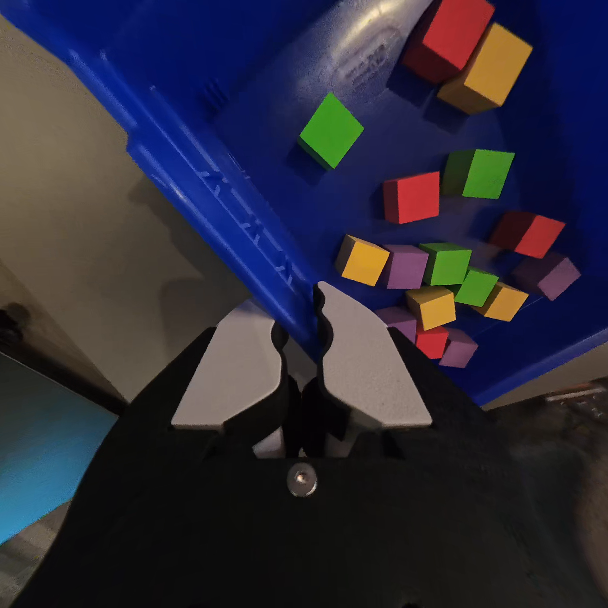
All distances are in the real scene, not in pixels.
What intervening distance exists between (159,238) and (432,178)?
0.178 metres

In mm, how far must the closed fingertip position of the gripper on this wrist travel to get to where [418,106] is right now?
126

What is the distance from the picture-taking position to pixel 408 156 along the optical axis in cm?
16.1

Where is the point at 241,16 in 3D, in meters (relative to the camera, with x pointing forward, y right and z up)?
(0.107, -0.026, 0.120)

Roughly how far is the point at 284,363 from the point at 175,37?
0.399ft

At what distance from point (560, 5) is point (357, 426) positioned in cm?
23.2

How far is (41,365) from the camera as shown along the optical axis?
231 mm

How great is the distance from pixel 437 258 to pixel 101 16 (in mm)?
182

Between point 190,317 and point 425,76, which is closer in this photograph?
point 425,76

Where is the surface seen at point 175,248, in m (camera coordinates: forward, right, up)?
(0.180, -0.091, 0.039)

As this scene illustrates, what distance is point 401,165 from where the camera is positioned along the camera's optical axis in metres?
0.163

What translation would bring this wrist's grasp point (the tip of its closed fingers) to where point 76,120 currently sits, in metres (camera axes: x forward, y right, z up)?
(0.001, -0.128, 0.094)

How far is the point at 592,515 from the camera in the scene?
0.267 meters

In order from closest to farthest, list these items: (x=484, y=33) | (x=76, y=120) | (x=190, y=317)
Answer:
1. (x=484, y=33)
2. (x=76, y=120)
3. (x=190, y=317)

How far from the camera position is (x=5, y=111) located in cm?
14.0

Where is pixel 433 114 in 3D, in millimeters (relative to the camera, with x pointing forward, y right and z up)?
(153, 77, 113)

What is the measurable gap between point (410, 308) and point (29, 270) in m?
0.274

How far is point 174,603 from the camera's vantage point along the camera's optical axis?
0.036 meters

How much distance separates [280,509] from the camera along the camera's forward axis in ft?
0.149

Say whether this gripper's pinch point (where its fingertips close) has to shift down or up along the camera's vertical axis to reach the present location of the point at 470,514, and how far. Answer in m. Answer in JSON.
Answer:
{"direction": "down", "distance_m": 0.047}

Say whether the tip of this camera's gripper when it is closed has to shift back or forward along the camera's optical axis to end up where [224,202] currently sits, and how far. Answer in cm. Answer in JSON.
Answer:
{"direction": "back", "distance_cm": 4.0}

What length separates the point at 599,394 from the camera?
13.42 inches

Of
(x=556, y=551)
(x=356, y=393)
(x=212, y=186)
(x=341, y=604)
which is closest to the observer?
(x=341, y=604)

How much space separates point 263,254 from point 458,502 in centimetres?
9.8

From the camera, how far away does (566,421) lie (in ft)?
1.126

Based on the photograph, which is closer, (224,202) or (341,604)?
(341,604)

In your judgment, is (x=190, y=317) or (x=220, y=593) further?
(x=190, y=317)
